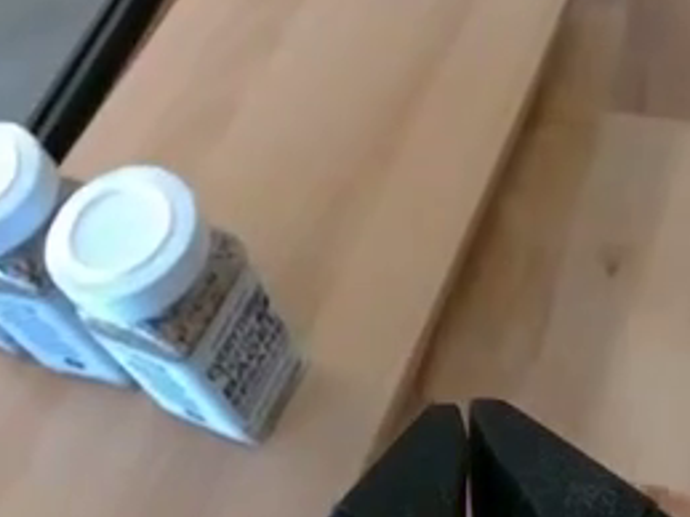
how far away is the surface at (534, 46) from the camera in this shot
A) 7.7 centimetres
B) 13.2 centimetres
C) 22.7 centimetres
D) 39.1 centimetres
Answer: D
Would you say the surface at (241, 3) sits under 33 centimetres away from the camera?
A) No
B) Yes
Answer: A
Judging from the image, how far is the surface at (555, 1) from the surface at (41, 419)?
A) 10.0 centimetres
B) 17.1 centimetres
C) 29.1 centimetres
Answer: C
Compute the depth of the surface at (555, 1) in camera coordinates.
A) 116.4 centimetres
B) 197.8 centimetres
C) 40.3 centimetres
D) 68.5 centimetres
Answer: C
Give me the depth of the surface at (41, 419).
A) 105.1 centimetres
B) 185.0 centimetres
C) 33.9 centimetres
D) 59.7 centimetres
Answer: C
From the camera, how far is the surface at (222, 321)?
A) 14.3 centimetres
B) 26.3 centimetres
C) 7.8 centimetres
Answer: B
